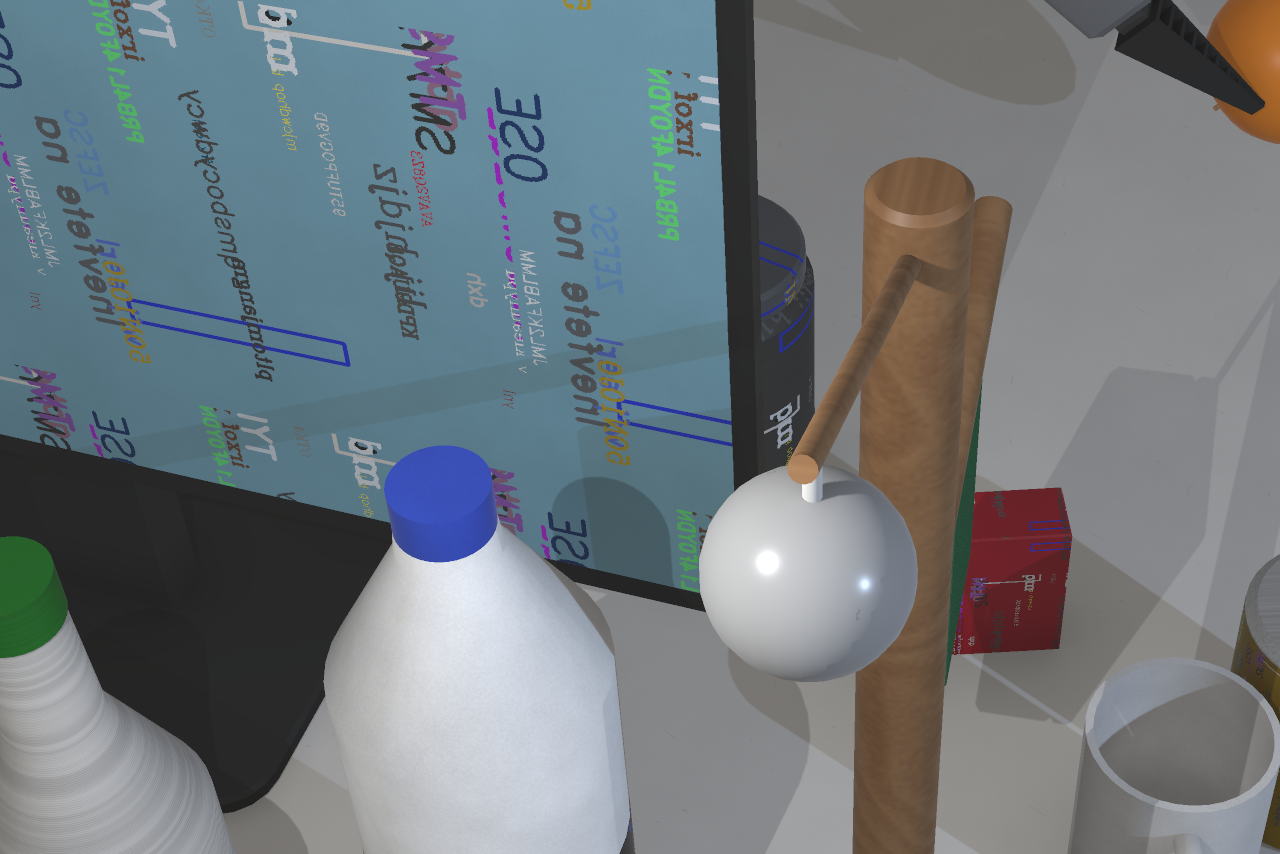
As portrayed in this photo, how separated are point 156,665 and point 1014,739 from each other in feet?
1.21

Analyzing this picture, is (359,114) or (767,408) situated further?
(767,408)

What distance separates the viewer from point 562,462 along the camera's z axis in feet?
2.69

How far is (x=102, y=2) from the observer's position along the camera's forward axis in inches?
29.07

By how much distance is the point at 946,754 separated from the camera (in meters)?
0.93

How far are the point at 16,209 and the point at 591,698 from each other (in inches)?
12.41

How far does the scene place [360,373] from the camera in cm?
82.5

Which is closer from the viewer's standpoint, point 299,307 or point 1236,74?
point 299,307

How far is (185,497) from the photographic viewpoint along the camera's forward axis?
1046 mm

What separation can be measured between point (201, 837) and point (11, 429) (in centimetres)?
29.2

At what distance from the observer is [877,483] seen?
1.804 feet

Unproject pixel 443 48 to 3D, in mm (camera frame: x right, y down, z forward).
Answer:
(-61, -118, 702)

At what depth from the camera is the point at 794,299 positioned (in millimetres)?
931

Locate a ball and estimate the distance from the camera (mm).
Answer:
(808, 575), 390 mm

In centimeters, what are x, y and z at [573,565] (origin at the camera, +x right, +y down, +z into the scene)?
(-2.5, 5.3, 86.2)

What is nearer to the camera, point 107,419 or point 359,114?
point 359,114

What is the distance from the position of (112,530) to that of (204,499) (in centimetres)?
7.9

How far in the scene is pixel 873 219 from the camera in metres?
0.49
